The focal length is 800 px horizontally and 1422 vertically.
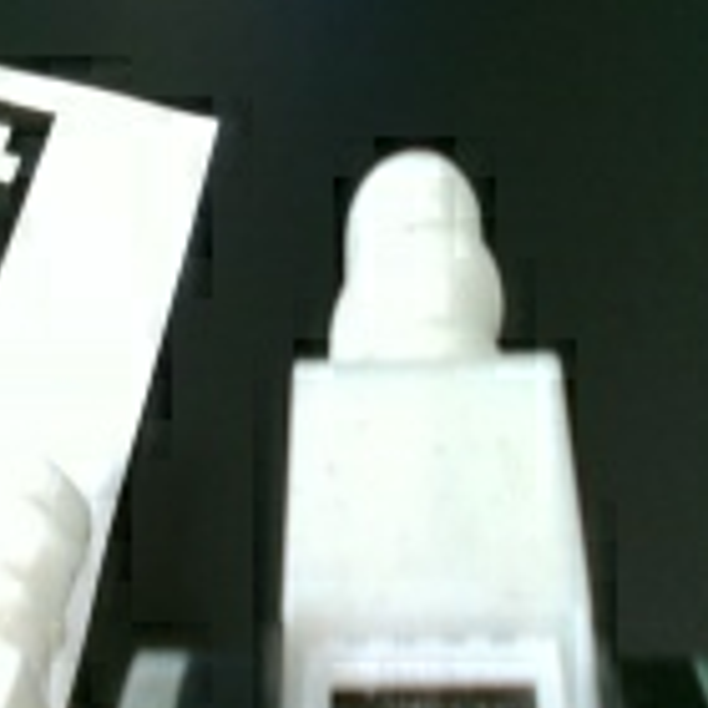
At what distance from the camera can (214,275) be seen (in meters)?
0.225

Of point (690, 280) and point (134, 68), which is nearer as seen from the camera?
point (690, 280)

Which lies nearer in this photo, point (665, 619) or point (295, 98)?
point (665, 619)

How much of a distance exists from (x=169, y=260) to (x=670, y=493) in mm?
139

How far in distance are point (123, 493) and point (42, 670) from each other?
36 millimetres

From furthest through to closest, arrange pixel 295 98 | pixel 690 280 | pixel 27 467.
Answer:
pixel 295 98, pixel 690 280, pixel 27 467

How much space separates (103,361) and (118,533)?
0.031 metres

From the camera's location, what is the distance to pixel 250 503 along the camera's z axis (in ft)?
0.652

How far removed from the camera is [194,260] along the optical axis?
228 millimetres

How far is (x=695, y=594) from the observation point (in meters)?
0.189

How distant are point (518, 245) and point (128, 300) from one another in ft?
0.360

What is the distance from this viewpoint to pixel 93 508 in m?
0.199

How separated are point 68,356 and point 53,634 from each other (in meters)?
0.056

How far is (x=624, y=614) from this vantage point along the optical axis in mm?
187

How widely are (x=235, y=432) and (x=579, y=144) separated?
11.7cm

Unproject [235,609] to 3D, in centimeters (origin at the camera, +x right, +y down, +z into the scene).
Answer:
(-2.8, 3.3, 18.9)

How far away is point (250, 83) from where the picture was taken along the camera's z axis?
254 millimetres

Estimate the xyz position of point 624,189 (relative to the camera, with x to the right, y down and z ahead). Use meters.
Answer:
(0.081, -0.028, 0.236)

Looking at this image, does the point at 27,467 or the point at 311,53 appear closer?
the point at 27,467

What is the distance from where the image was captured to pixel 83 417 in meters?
0.208

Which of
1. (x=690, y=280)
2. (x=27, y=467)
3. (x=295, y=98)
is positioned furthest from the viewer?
(x=295, y=98)

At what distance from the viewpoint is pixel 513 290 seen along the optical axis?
0.223 metres

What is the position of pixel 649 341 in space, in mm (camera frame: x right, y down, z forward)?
(81, -2, 216)
